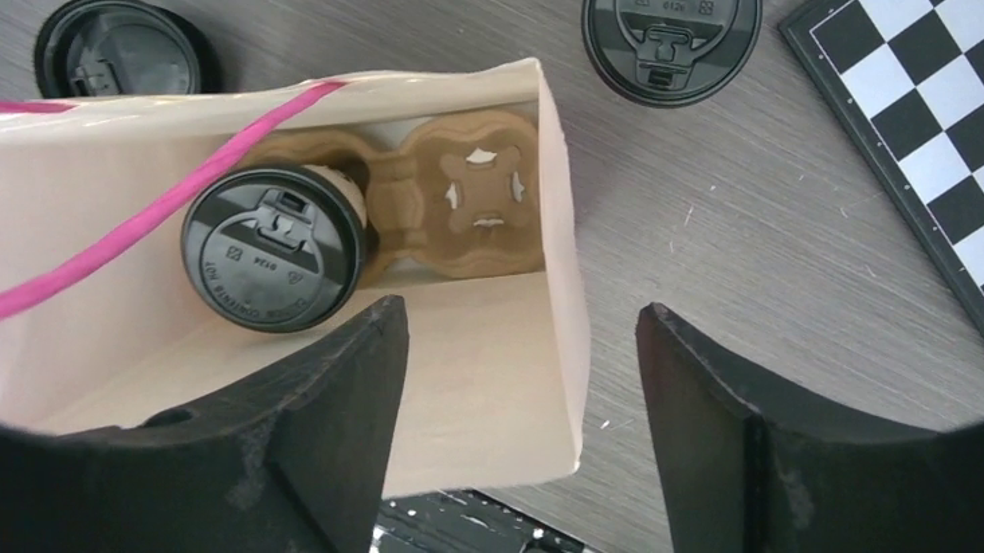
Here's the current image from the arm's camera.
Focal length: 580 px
Relative to the fingertips, is the cream paper bag at column 122, row 350 or the checkerboard at column 948, row 42 nearer?
cream paper bag
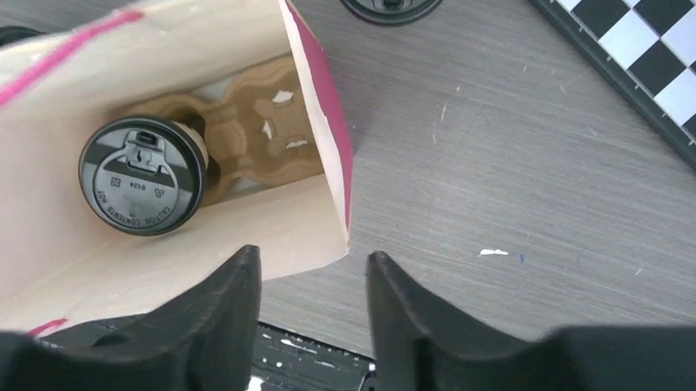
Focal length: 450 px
Relative to the fingertips, is the paper bag at column 11, row 261 or the checkerboard at column 657, row 10 nearer?
paper bag
